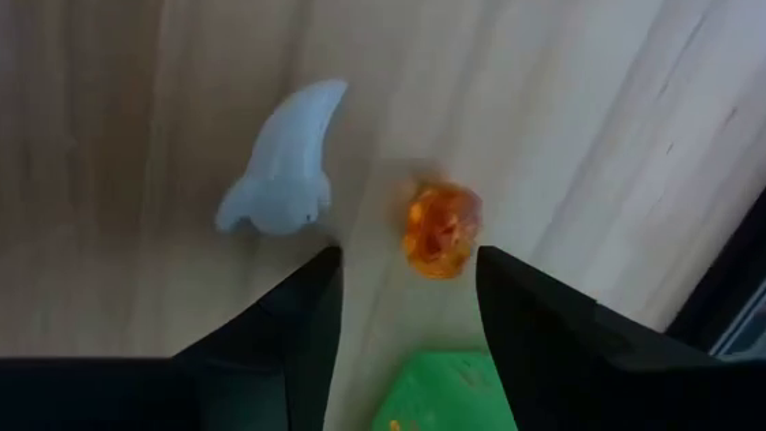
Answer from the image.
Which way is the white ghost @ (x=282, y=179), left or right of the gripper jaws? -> left
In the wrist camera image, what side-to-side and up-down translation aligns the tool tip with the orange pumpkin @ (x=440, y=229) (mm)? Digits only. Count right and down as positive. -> 8, -6
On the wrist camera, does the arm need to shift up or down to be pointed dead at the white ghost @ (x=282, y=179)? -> up
